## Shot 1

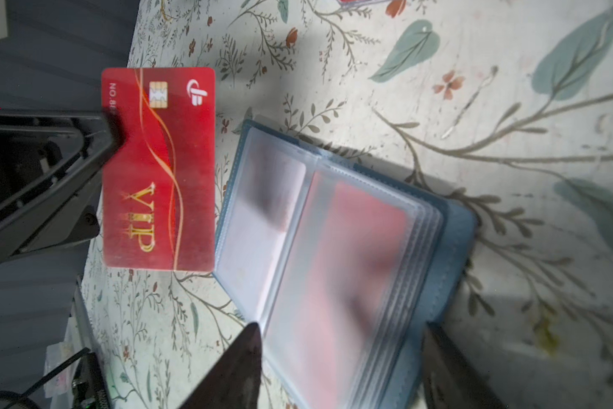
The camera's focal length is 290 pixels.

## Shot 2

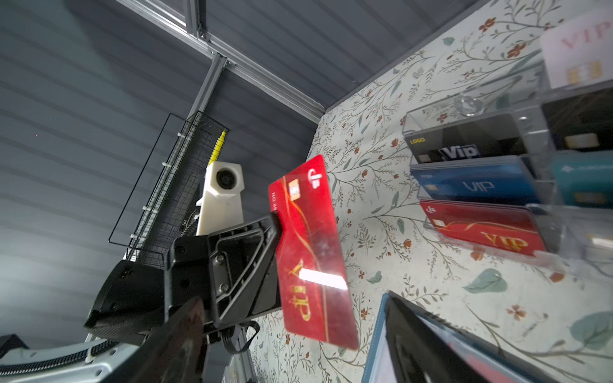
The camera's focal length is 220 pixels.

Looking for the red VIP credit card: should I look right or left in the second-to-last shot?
left
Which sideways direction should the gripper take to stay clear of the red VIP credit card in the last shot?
left
